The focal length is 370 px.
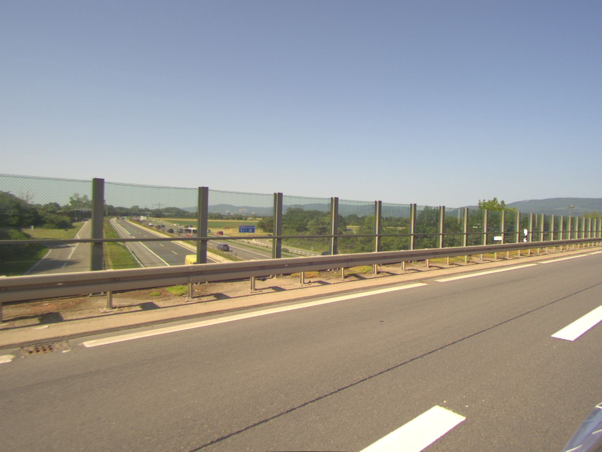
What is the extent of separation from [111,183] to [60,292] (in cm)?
236

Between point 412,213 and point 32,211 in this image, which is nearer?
point 32,211

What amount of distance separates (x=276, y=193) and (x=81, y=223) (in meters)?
4.25

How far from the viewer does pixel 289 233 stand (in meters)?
9.63

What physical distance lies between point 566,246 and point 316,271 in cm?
2030

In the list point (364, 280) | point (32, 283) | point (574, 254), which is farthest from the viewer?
point (574, 254)

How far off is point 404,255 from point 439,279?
109 centimetres

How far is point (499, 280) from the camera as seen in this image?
10078 mm

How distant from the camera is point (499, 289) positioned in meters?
8.52

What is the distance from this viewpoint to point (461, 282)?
955 centimetres

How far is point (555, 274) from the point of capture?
11.3m

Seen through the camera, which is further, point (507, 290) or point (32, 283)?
point (507, 290)

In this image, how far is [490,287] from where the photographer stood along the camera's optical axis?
8.94 meters

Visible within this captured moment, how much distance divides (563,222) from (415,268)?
63.3 ft

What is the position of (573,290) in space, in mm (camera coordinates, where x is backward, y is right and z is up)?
(-8581, 6344, -1443)

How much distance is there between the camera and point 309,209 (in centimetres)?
1010

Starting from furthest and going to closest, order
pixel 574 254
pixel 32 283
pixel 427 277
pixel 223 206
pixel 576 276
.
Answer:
pixel 574 254, pixel 576 276, pixel 427 277, pixel 223 206, pixel 32 283

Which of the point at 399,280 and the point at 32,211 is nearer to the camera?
the point at 32,211

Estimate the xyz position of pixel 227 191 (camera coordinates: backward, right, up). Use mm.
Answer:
(-8480, -1654, 750)

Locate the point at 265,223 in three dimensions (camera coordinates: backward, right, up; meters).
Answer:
(-9.19, -0.86, 0.07)

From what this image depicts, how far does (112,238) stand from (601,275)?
13.2 metres

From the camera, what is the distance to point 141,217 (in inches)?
286

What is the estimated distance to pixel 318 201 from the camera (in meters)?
10.4
